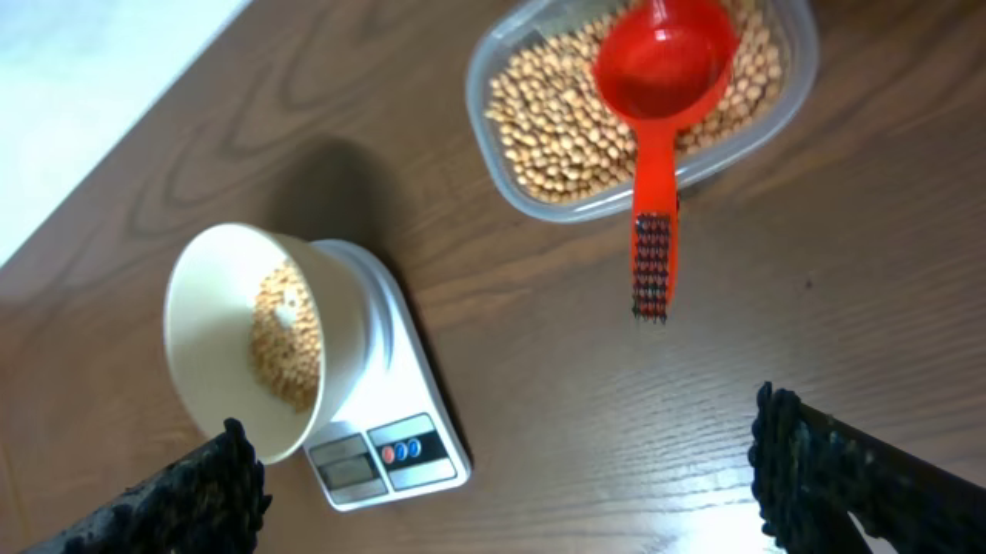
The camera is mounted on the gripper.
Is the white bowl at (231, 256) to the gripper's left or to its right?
Looks like left.

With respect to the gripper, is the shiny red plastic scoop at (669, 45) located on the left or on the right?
I'm going with right.

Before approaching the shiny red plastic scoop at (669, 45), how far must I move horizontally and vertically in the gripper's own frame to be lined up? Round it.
It's 0.09 m right and 0.07 m up in the gripper's frame.

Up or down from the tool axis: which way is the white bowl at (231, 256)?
In the gripper frame, the vertical direction toward the white bowl at (231, 256) is down.

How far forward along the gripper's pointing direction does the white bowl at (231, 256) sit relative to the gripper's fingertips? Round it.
Something like 0.27 m.

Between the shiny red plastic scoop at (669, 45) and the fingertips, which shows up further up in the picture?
The shiny red plastic scoop at (669, 45) is further up in the picture.

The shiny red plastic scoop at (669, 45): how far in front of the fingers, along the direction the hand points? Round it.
About 0.20 m along the axis.

